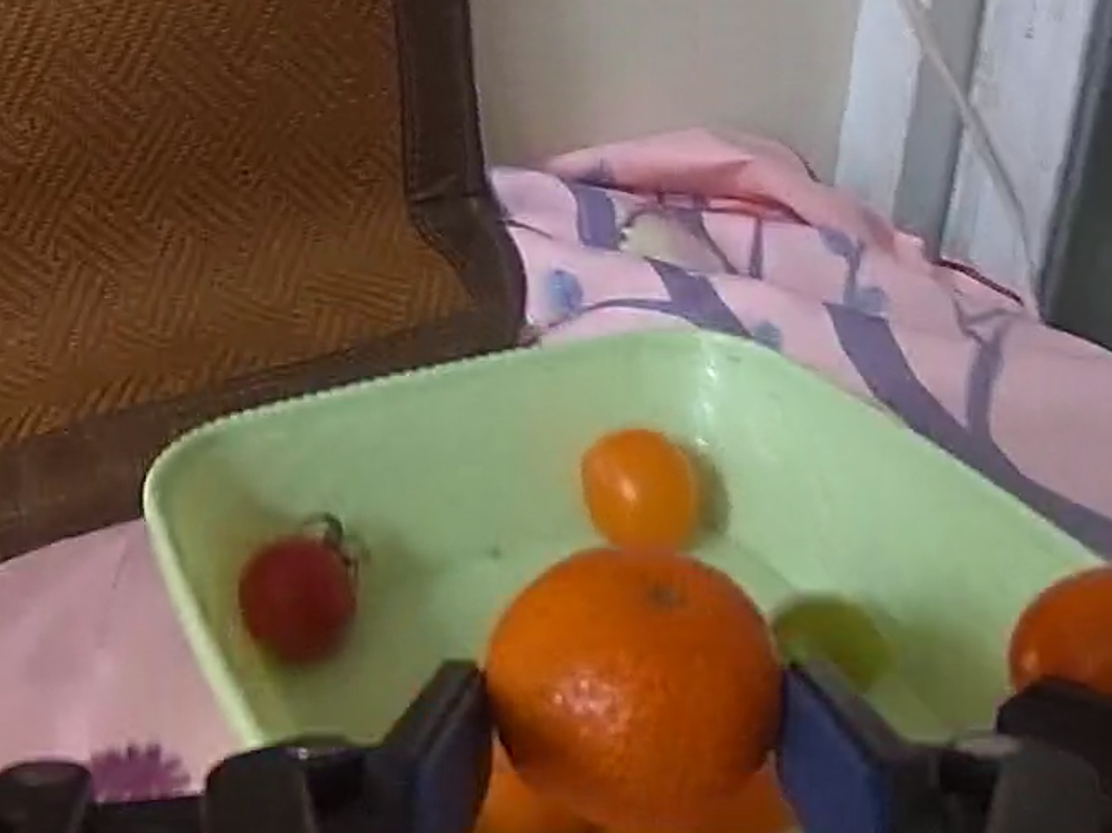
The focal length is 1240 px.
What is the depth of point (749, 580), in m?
0.324
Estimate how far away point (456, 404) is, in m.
0.313
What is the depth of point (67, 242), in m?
0.377
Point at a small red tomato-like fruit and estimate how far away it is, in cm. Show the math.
Pixel: (294, 597)
Edge pixels: (283, 537), (315, 662)
Span in the image = sqrt((315 - 283)^2 + (662 - 537)^2) = 129 px
True span ≈ 3.0 cm
Distance = focal length * true span / span in the image = 1240 * 3.0 / 129 = 28.8 cm
